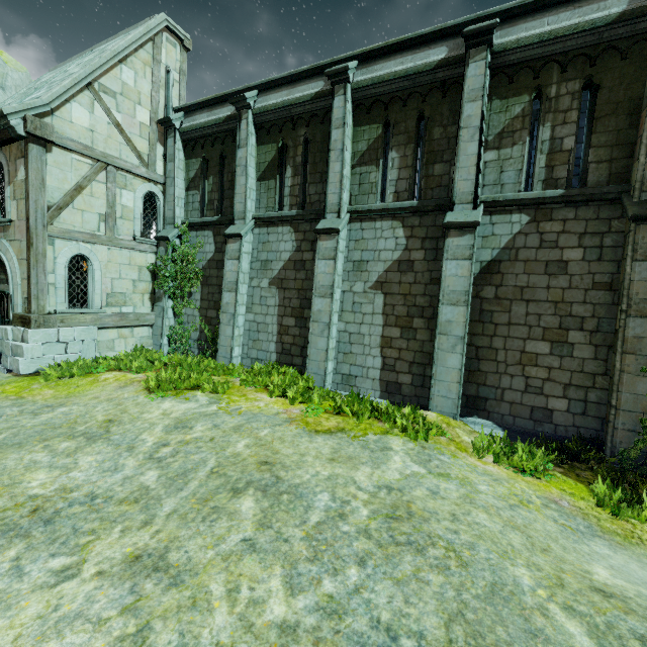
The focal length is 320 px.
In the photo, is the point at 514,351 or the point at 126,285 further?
the point at 126,285

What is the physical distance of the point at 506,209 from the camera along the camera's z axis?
8.14 m

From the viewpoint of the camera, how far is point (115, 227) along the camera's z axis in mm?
11852

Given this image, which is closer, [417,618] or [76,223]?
[417,618]

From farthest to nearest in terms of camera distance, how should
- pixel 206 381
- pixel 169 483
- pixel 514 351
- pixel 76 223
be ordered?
pixel 76 223 > pixel 206 381 > pixel 514 351 > pixel 169 483

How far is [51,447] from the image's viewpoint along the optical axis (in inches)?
233

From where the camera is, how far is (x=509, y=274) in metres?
8.06

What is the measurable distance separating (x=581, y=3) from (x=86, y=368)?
626 inches

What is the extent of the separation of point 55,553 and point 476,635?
14.0ft

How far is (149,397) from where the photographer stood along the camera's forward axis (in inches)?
316

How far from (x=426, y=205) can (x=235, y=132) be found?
25.5ft

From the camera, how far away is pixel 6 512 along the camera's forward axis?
422 cm

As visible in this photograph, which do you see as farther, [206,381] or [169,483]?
[206,381]

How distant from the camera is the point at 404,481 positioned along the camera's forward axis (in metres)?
4.83

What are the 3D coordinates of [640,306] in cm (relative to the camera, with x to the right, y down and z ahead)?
(643, -34, 656)

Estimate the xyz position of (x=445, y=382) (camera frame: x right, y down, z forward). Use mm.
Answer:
(3074, 1492, 8164)

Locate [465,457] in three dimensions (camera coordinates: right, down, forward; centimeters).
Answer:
(272, 256, 619)

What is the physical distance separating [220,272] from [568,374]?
11.2 m

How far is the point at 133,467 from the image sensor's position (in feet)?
17.2

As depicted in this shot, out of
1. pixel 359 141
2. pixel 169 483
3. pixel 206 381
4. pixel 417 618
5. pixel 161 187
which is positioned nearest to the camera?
pixel 417 618

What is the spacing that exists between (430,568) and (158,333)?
12.7m

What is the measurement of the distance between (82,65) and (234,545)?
16861 mm

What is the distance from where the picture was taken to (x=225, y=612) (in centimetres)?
271
